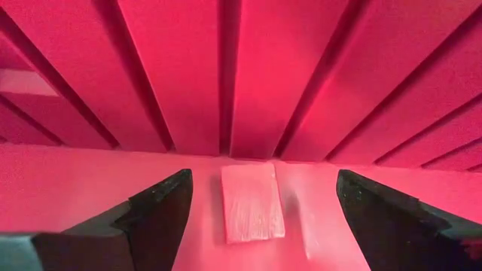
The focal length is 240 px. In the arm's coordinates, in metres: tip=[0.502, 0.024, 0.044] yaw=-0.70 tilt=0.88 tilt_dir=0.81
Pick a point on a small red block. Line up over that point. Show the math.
Small red block: pixel (253, 213)
Where the gripper would land: (258, 196)
Error right in the image: about -0.004 m
Error up in the image: about -0.008 m
Image right, in the arm's axes = (cos(yaw), sin(yaw)) = (cos(-0.70), sin(-0.70)) = (0.765, -0.644)
Image up, in the arm's axes = (-sin(yaw), cos(yaw)) = (0.644, 0.765)
Move = error right * image right + error up * image up = -0.004 * (0.765, -0.644) + (-0.008) * (0.644, 0.765) = (-0.008, -0.004) m
Target = tip + move = (0.502, 0.024) + (-0.008, -0.004) = (0.494, 0.020) m
Distance to move = sqrt((-0.008)^2 + (-0.004)^2) = 0.009 m
Lined up before moving (within 0.02 m)? 0.009 < 0.02, so yes
